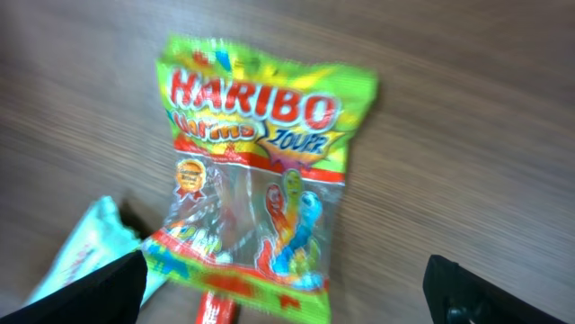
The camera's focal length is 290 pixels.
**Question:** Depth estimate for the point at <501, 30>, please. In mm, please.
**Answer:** Roughly 179 mm

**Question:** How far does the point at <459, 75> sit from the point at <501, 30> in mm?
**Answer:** Roughly 35 mm

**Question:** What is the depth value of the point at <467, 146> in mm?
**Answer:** Roughly 190 mm

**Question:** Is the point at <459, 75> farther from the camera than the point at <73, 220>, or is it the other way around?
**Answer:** The point at <73, 220>

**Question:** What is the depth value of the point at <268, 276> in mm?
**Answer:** Roughly 183 mm

